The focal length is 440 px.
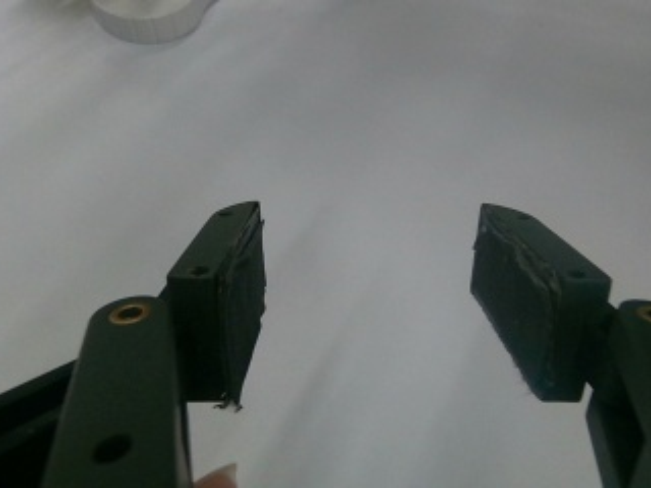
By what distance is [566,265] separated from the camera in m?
0.08

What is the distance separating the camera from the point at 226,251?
3.44 inches

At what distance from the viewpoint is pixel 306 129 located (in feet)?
0.75

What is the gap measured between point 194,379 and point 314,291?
108mm

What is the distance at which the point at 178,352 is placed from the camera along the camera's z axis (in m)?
0.07

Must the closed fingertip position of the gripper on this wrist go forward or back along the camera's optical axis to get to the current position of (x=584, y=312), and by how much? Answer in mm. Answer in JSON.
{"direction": "back", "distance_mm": 35}

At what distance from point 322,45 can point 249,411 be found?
0.662 ft

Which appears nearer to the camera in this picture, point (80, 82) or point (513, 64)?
point (80, 82)

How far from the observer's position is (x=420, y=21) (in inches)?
10.81

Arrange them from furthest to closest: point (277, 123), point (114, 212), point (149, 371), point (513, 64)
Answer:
point (513, 64), point (277, 123), point (114, 212), point (149, 371)

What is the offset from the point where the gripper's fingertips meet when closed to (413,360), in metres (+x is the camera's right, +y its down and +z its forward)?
(0.022, 0.046, 0.069)

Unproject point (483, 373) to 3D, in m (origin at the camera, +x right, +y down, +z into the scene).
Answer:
(0.065, 0.054, 0.180)

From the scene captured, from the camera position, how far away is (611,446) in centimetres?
6.6

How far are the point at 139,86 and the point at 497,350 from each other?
21.7cm

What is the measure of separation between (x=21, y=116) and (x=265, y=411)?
7.17 inches

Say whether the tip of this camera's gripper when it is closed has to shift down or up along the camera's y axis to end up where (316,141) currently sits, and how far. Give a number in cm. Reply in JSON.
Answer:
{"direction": "up", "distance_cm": 5.4}

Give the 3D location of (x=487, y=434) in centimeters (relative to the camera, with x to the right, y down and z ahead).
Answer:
(6.3, 7.4, 17.0)

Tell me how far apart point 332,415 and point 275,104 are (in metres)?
0.16

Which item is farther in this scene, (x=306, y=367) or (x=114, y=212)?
(x=114, y=212)

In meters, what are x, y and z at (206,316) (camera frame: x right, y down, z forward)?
(-0.021, 0.013, 0.080)

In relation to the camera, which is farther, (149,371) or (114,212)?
(114,212)

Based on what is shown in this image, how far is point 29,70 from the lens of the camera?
0.752 ft

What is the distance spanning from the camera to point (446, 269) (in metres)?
0.20

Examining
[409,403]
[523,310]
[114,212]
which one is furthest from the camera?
[114,212]

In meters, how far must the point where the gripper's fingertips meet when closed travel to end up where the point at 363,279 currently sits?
0.08

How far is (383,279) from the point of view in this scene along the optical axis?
0.640 feet

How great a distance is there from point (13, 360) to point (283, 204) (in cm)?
12.2
